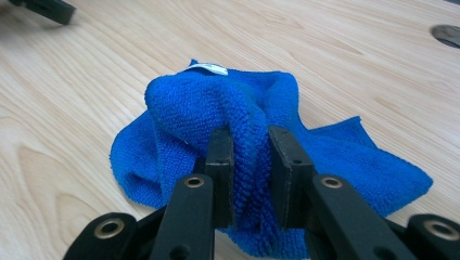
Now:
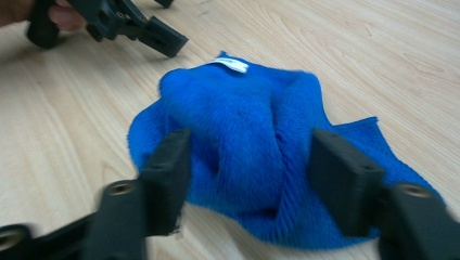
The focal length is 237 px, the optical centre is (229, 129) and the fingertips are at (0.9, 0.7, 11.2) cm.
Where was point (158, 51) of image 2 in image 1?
[48, 18]
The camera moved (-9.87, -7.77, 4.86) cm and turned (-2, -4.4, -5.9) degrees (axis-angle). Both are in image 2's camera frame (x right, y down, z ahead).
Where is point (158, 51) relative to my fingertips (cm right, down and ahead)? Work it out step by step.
Same point in image 1: (48, 18)
Lens distortion: small
Corrected for the turn = (48, 18) rotated by (2, 4.4, 5.9) degrees = (84, -3)
Shift in x = 84 - 158 = -74 px
Pixels from centre = 84 - 229 = -145 px
Depth = (focal length * move right - pixels from centre * move ahead) / shift = (237 * (-9.87) - (-145) * 4.86) / (-74) = (-2339.19 - (-704.7)) / (-74) = -1634.49 / (-74) = 22.1 cm
Right of the camera = (x - centre x) * depth / focal length = (158 - 229) * 22.1 / 237 = -6.6 cm
Down from the camera = (y - centre y) * depth / focal length = (51 - 129) * 22.1 / 237 = -7.3 cm
Offset = (right, down, depth) - fingertips = (-6.6, -7.3, 22.1) - (0.9, 0.7, 11.2) = (-7.5, -8.0, 10.9) cm
Between the fingers? no
